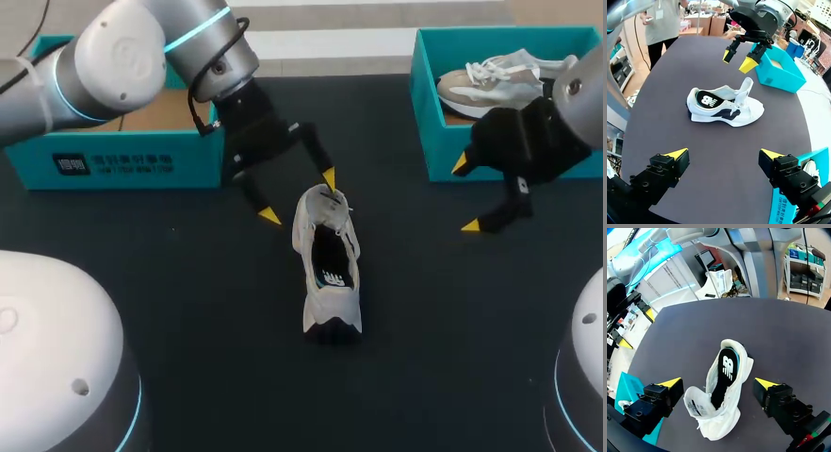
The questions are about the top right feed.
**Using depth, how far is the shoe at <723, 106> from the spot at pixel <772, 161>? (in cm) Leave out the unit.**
22.2

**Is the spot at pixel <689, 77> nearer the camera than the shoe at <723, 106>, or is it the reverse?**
shoe at <723, 106>

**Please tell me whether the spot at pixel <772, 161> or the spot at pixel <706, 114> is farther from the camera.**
spot at pixel <706, 114>

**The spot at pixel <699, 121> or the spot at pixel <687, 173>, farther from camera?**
spot at pixel <699, 121>

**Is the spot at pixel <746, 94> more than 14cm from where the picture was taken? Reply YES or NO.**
YES

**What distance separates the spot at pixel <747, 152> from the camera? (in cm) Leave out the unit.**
32.6

